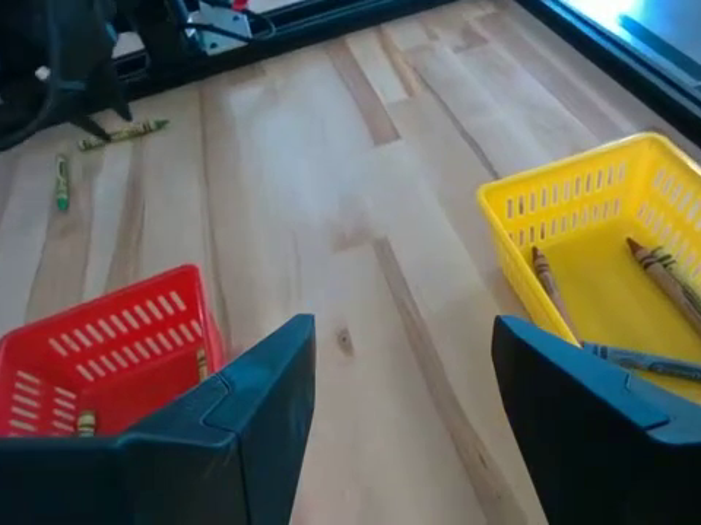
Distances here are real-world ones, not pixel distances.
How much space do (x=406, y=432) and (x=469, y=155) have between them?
0.704 ft

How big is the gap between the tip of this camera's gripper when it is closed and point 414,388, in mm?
155

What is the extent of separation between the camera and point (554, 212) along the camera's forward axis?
27.2 centimetres

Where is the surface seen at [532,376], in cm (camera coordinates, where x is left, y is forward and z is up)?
(-3.4, 8.6, -2.1)

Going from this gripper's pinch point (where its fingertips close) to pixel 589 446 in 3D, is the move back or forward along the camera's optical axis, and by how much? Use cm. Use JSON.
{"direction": "back", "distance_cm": 3.9}

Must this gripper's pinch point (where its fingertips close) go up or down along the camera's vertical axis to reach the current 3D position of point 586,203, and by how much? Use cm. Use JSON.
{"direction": "up", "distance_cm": 5.3}

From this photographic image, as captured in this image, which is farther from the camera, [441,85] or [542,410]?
[441,85]

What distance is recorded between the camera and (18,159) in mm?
488

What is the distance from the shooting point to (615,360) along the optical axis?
0.233 metres

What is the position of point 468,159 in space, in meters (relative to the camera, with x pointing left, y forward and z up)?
(-0.089, 0.355, 0.078)

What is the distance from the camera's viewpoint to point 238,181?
0.394 meters

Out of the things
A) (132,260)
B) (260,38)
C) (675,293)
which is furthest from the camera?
(260,38)

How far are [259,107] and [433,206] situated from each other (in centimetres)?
22.1

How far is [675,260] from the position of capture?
256 millimetres

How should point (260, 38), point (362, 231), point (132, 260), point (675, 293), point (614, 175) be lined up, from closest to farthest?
1. point (675, 293)
2. point (614, 175)
3. point (362, 231)
4. point (132, 260)
5. point (260, 38)

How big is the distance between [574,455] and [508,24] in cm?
49.2

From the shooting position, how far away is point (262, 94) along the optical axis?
473mm

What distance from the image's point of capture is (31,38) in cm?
31.5

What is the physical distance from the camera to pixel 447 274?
29.5 cm

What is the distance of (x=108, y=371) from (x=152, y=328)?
4.1 centimetres

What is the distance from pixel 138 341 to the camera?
0.283 metres

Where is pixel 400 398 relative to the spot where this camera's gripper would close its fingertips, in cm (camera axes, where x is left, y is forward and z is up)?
(-1.2, 14.4, -5.4)

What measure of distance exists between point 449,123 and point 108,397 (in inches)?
12.34

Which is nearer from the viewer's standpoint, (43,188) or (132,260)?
(132,260)

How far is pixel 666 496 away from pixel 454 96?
1.305 ft

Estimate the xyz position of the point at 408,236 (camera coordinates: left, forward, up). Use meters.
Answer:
(-0.039, 0.321, 0.017)

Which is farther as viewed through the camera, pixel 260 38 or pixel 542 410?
pixel 260 38
